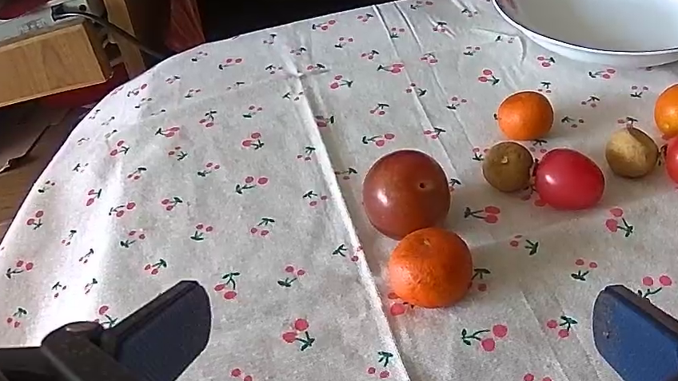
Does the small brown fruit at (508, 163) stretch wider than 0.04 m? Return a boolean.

False

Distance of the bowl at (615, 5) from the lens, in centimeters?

43.8 cm

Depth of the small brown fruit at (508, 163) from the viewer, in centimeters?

29.2 cm

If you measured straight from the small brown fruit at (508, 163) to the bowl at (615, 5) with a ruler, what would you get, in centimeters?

22.1 cm

